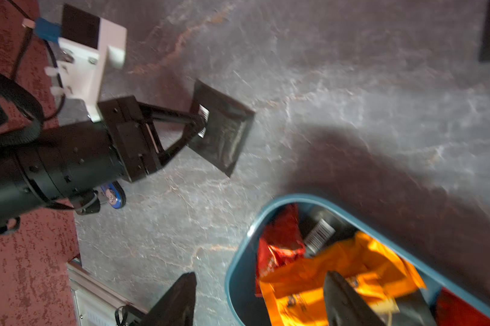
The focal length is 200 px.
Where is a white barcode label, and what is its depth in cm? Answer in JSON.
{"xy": [322, 231], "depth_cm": 22.1}
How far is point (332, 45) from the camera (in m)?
0.189
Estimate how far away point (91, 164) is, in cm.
17.7
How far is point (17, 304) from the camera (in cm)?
44.5
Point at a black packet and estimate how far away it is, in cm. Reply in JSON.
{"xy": [219, 142], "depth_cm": 25.8}
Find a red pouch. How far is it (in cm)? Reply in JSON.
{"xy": [282, 246], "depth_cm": 19.3}
